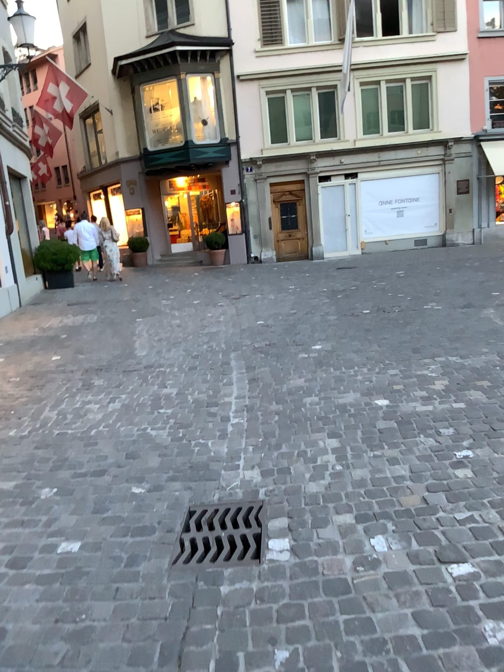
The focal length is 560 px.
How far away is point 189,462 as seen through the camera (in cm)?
321

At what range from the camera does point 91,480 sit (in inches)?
119

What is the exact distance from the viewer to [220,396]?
4.31 meters

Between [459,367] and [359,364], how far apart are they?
0.80 meters

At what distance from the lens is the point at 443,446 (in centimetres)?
302

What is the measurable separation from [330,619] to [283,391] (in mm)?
2498

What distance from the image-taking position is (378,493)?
262cm

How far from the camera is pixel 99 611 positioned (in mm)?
1979

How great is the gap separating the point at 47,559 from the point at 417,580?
1.47m

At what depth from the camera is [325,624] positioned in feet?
5.96

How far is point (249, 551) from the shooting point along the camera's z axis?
7.58ft

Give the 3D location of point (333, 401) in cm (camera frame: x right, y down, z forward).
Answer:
(58, 51, 394)

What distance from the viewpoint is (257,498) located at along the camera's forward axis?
9.03 feet

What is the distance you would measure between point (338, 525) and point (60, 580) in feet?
3.75

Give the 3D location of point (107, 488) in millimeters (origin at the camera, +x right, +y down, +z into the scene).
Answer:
(-747, 832, 2922)

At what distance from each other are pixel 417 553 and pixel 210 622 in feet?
2.68

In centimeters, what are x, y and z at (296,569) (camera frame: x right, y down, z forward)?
(17, 91, 213)
